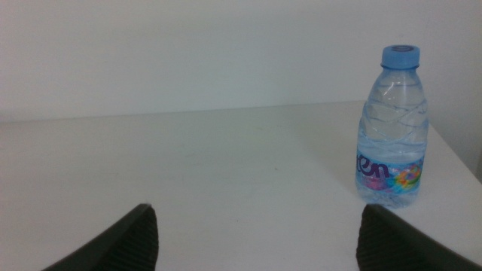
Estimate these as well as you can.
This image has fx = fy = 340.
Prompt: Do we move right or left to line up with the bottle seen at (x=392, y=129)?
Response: Right

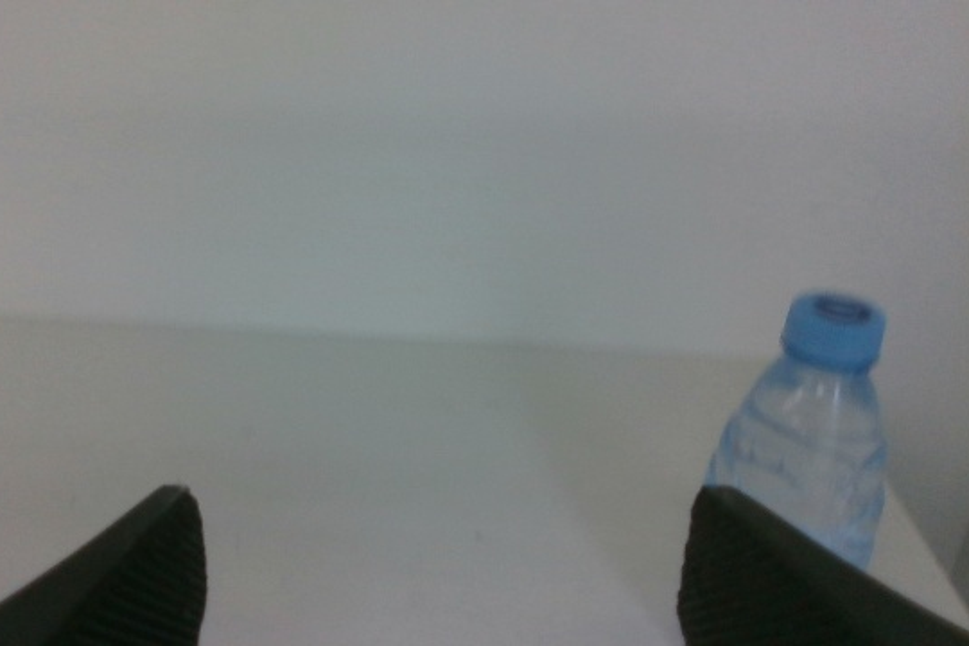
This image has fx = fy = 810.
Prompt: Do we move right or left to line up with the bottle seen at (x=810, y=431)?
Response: Right

